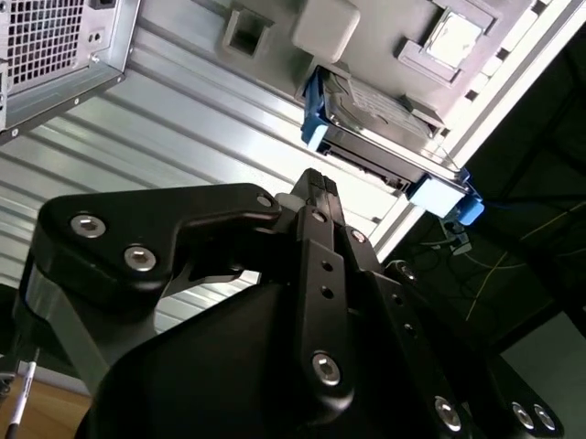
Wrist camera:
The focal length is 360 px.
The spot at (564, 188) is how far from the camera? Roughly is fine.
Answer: approx. 123 centimetres
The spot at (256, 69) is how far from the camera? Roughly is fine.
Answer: approx. 33 centimetres
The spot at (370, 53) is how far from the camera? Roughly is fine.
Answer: approx. 31 centimetres
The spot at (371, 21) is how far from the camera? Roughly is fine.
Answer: approx. 30 centimetres
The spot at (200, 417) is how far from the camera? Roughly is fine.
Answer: approx. 5 centimetres
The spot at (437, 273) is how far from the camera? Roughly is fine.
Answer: approx. 149 centimetres
